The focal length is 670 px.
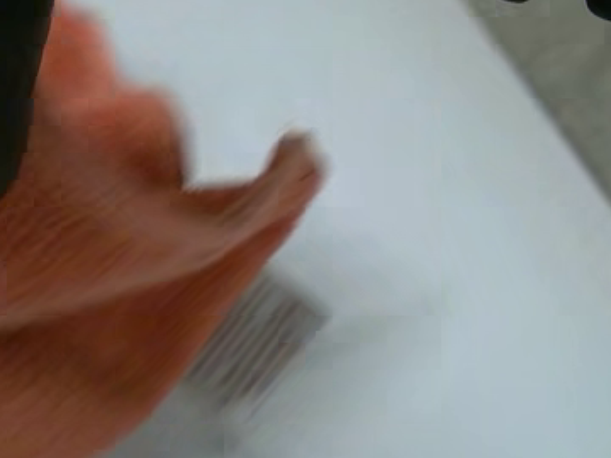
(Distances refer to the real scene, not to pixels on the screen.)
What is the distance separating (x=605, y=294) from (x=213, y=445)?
38.0cm

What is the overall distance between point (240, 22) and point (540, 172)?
306 mm

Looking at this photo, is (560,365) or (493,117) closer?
(560,365)

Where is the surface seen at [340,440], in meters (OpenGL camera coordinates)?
(0.015, -0.090, -0.293)

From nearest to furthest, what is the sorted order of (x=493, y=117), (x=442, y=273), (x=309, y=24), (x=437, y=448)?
(x=437, y=448) → (x=442, y=273) → (x=309, y=24) → (x=493, y=117)

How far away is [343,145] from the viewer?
1.362ft

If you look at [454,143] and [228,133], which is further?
[454,143]

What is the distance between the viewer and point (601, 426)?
0.414 metres

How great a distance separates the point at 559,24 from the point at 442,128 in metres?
0.255

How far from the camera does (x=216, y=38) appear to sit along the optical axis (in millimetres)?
400

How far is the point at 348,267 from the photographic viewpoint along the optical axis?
35.6 cm

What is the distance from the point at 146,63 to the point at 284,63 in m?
0.105

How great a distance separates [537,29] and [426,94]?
0.235 metres

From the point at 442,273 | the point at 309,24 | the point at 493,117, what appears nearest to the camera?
the point at 442,273

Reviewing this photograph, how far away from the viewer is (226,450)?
260 millimetres

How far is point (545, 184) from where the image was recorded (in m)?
0.575

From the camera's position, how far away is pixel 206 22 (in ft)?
1.323

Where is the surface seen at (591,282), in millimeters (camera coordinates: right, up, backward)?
(224, -41, -520)

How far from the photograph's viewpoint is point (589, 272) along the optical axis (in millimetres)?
528

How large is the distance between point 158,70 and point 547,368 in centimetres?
29.0

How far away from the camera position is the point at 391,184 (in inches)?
16.68

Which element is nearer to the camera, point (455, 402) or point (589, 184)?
point (455, 402)

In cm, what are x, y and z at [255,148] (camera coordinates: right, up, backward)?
(-2.7, 4.4, -36.5)
